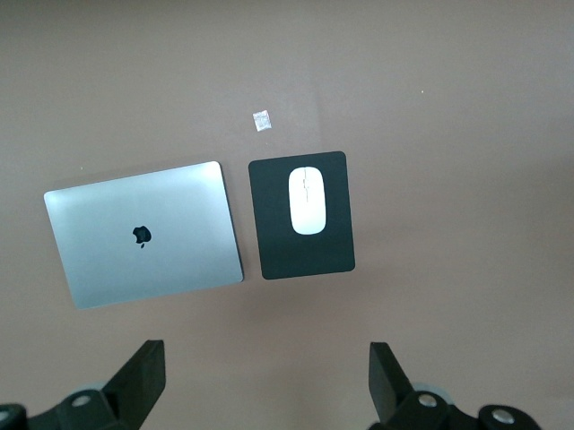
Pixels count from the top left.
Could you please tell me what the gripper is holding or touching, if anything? The gripper isn't holding or touching anything.
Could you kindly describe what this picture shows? It shows a view from above of a closed silver laptop beside a white mouse on a dark pad, with a small pale tag nearby and black gripper fingers at the bottom edge.
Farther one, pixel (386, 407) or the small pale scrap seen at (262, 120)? small pale scrap seen at (262, 120)
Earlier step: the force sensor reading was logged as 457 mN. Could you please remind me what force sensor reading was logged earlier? 457 mN
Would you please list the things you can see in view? I can see a closed silver laptop, a white mouse, a dark mouse pad, a small pale tag and two black gripper fingers on or above a plain surface.
